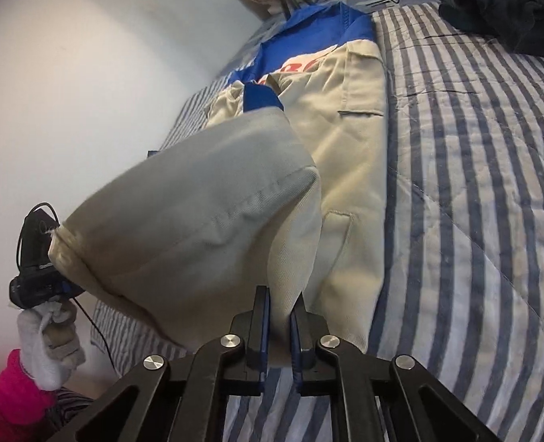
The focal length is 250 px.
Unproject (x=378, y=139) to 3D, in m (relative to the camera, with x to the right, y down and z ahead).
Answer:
(0.086, -0.066, 0.179)

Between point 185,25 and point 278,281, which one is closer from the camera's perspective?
point 278,281

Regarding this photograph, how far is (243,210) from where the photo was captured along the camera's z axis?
11.5 cm

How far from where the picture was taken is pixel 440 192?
0.479ft

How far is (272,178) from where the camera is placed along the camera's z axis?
11.7 centimetres

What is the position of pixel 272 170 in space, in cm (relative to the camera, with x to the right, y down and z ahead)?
(0.0, -2.4, 11.7)

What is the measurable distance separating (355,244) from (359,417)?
11.2 centimetres

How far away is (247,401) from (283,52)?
1.842 ft

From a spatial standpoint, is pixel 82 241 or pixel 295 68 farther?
pixel 295 68

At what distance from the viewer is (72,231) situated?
0.299 ft

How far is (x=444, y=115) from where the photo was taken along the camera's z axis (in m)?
0.165

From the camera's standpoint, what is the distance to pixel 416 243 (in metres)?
0.143

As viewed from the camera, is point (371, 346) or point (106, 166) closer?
point (371, 346)

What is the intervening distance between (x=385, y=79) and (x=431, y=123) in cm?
8.2

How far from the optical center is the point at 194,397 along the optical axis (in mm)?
50

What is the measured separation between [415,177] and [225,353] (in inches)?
6.74

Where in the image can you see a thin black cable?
(101, 335)

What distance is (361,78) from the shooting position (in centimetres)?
22.2
